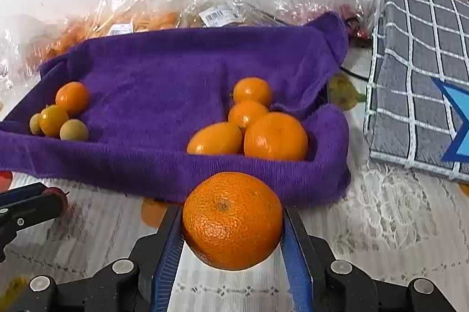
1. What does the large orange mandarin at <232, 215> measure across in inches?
The large orange mandarin at <232, 215> has a width of 1.5 in.
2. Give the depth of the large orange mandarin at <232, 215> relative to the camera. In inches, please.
The estimated depth of the large orange mandarin at <232, 215> from the camera is 4.0 in.
